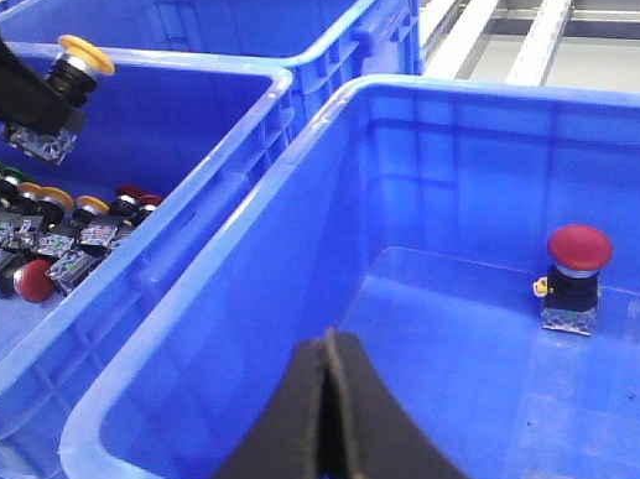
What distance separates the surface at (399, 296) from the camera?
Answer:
454 millimetres.
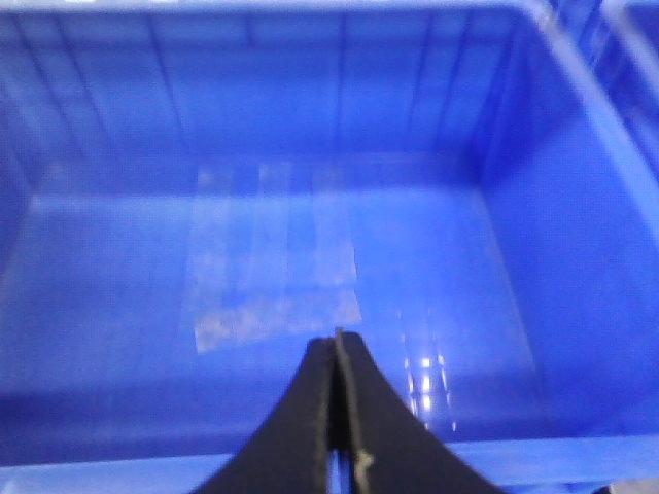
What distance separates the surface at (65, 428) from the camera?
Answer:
314 millimetres.
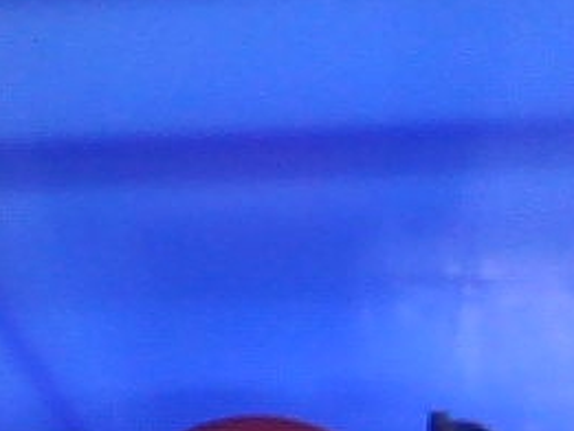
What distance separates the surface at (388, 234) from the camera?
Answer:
111 millimetres.
